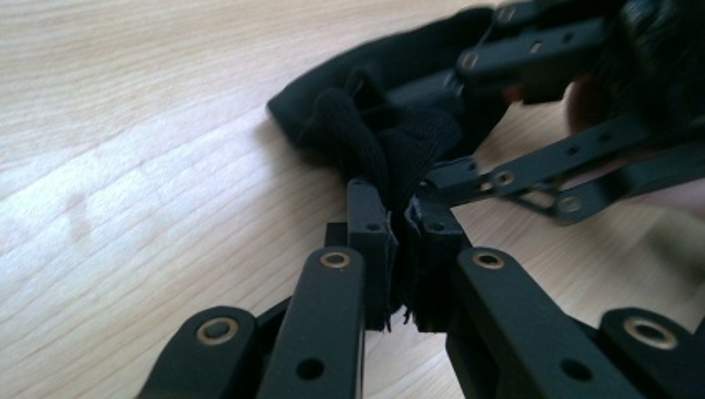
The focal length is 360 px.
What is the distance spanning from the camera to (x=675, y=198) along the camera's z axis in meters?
0.14

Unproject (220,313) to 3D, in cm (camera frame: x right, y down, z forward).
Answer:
(-2.3, 2.0, 6.3)

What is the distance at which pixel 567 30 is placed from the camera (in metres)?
0.12

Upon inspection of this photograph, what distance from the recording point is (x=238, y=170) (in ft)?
0.47

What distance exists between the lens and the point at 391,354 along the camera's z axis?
15.6 cm

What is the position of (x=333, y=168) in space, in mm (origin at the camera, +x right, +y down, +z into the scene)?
(-9, -14, 161)

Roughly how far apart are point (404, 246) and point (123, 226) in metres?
0.10

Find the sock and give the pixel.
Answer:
[374, 125]

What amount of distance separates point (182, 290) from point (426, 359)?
0.11 meters

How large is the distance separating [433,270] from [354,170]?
0.146ft

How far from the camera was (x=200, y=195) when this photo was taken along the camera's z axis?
0.14 metres

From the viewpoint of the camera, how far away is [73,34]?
0.426 ft

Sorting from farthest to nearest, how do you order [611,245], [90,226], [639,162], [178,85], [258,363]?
[611,245], [178,85], [90,226], [639,162], [258,363]

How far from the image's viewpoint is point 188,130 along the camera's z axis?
0.458 ft

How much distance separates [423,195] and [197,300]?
0.294 ft

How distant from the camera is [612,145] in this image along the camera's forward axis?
0.10 m

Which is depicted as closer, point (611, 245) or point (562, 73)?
point (562, 73)

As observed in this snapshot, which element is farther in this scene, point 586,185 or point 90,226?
point 90,226
